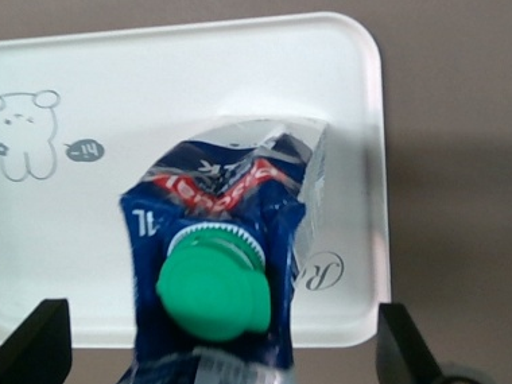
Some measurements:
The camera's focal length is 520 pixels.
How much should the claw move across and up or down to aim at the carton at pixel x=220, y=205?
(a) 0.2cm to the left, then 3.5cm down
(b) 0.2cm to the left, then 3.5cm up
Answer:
(b) 0.2cm to the left, then 3.5cm up
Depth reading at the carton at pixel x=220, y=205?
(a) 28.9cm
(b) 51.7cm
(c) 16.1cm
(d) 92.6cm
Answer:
(c) 16.1cm
